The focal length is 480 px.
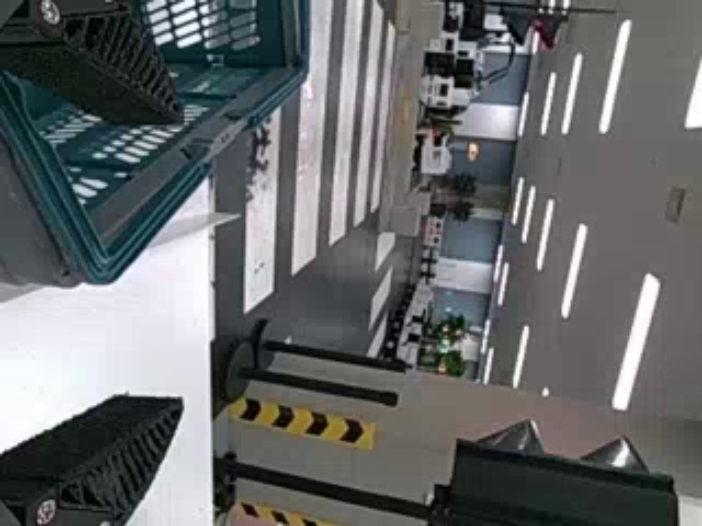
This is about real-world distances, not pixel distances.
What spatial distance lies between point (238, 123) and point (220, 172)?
6.216ft

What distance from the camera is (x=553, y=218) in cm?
780.6

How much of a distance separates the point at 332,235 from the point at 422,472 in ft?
7.572

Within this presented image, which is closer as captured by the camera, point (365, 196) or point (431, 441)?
point (431, 441)

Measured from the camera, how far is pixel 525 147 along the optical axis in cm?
1213.0

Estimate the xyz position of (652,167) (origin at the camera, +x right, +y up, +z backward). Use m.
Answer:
(2.656, 0.841, -4.103)

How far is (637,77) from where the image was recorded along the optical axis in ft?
15.738

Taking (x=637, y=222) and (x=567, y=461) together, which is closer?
(x=567, y=461)

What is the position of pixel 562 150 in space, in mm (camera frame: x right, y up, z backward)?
(3560, 1903, -7893)

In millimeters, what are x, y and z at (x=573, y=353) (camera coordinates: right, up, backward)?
(2668, -1093, -5631)

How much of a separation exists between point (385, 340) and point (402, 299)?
2827 millimetres

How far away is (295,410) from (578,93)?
701.2 cm

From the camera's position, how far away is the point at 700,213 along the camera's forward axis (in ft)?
10.478

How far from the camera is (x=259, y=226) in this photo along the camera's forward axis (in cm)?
266.7

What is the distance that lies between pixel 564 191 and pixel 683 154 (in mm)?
3795

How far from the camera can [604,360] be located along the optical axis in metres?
4.586

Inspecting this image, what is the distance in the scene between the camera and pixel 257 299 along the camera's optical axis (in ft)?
9.099

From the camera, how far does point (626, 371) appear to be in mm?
3977

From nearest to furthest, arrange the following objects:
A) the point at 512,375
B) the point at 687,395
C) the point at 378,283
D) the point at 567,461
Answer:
the point at 567,461, the point at 687,395, the point at 378,283, the point at 512,375

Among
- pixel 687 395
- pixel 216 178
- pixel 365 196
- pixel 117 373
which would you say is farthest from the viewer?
pixel 365 196

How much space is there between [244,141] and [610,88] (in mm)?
5022

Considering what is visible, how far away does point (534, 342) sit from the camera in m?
7.874

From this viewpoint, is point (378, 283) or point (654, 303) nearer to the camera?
point (654, 303)
